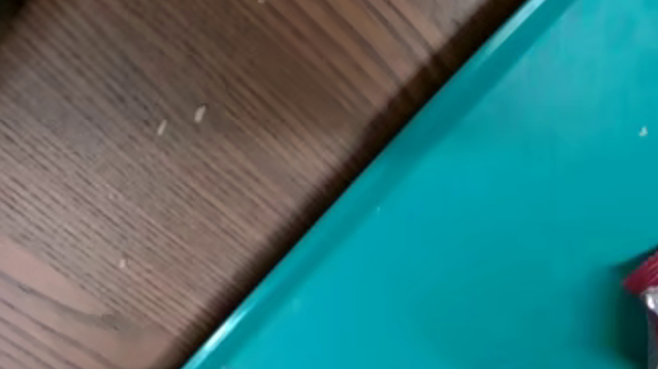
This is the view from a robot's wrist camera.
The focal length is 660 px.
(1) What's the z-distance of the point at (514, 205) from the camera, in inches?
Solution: roughly 9.4 in
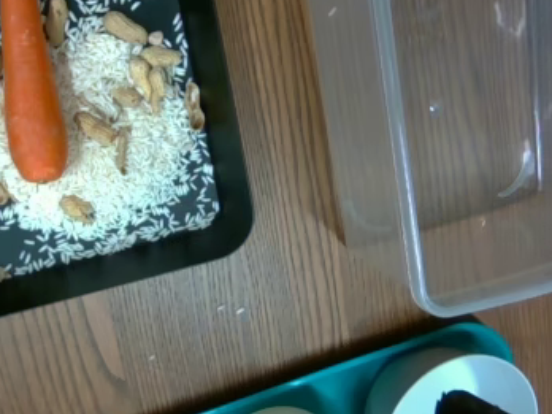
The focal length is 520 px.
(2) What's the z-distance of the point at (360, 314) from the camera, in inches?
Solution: roughly 15.0 in
